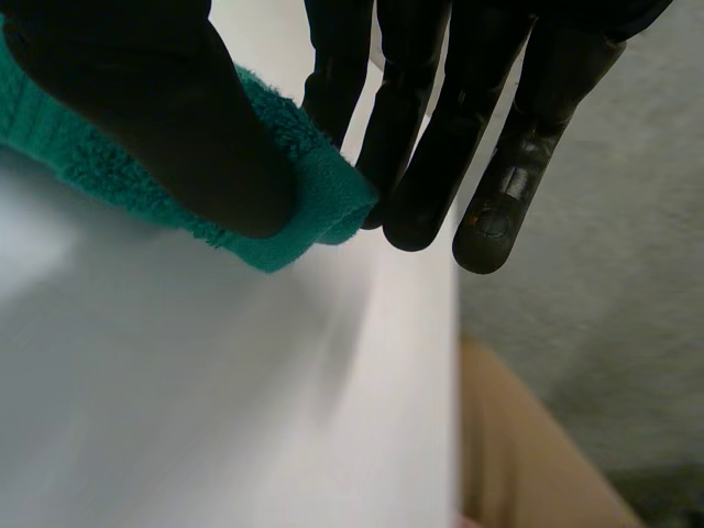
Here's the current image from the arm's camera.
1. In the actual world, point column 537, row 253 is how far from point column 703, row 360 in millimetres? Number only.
365
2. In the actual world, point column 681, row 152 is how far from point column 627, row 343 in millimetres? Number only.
362
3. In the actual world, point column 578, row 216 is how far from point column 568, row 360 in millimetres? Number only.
323
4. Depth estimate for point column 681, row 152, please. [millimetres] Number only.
572
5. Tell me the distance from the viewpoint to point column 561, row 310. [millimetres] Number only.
767
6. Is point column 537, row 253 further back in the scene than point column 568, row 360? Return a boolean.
false
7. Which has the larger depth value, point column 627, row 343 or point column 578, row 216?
point column 627, row 343
